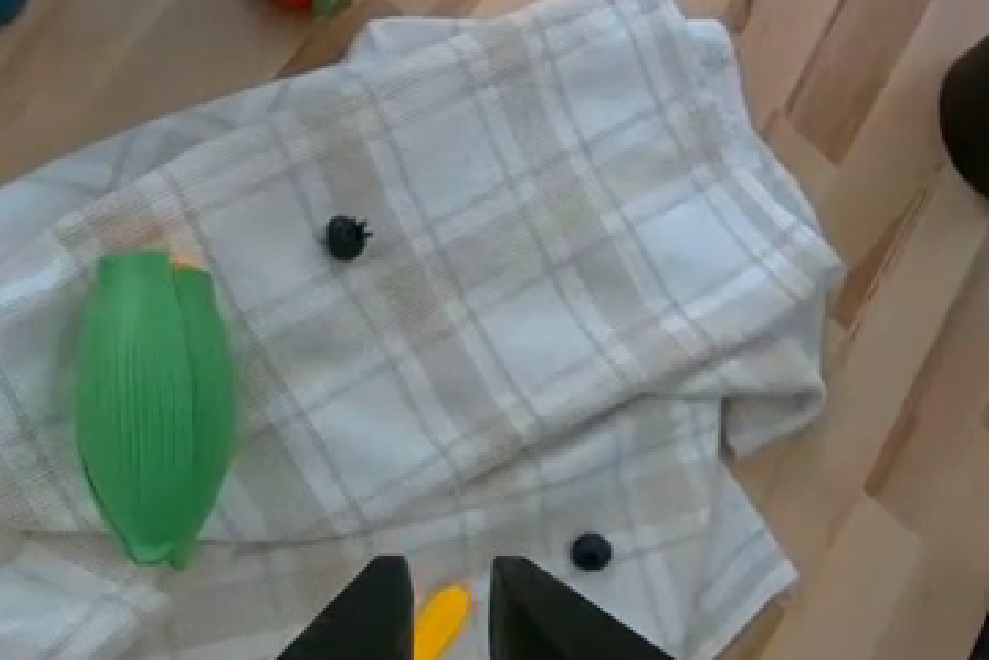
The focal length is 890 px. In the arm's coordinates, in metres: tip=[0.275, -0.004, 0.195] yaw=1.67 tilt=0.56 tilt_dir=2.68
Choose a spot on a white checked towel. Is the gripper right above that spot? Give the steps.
White checked towel: at (508, 373)
Spot straight below the gripper: (229, 570)
Error right in the picture ~ 0.101 m
Error up in the picture ~ 0.071 m
Picture right, in the arm's axes = (cos(yaw), sin(yaw)) = (cos(1.67), sin(1.67)) = (-0.099, 0.995)
Picture up, in the arm's axes = (-sin(yaw), cos(yaw)) = (-0.995, -0.099)
Move = error right * picture right + error up * picture up = 0.101 * (-0.099, 0.995) + 0.071 * (-0.995, -0.099) = (-0.081, 0.093) m
Target = tip + move = (0.275, -0.004) + (-0.081, 0.093) = (0.194, 0.089) m
Distance to move = sqrt((-0.081)**2 + 0.093**2) = 0.123 m
Lined up (within 0.02 m)? 0.123 >= 0.02, so no
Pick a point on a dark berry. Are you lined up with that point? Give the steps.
Dark berry: at (343, 236)
Spot straight below the gripper: (229, 570)
Error right in the picture ~ 0.033 m
Error up in the picture ~ 0.111 m
Picture right, in the arm's axes = (cos(yaw), sin(yaw)) = (cos(1.67), sin(1.67)) = (-0.099, 0.995)
Picture up, in the arm's axes = (-sin(yaw), cos(yaw)) = (-0.995, -0.099)
Move = error right * picture right + error up * picture up = 0.033 * (-0.099, 0.995) + 0.111 * (-0.995, -0.099) = (-0.114, 0.022) m
Target = tip + move = (0.275, -0.004) + (-0.114, 0.022) = (0.161, 0.018) m
Distance to move = sqrt((-0.114)**2 + 0.022**2) = 0.116 m
Lined up (within 0.02 m)? 0.116 >= 0.02, so no
